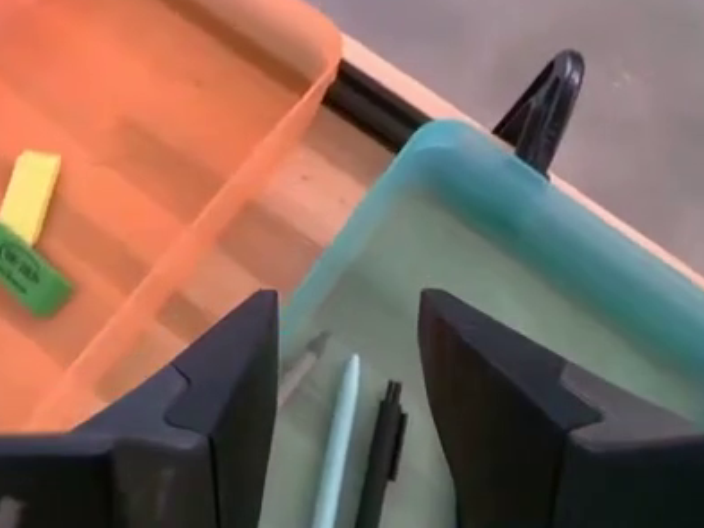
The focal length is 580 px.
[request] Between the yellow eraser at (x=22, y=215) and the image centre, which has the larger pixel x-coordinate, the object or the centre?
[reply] The centre
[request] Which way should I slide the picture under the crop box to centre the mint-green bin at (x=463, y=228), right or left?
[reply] Left
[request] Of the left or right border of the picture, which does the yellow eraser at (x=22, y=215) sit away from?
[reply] Right
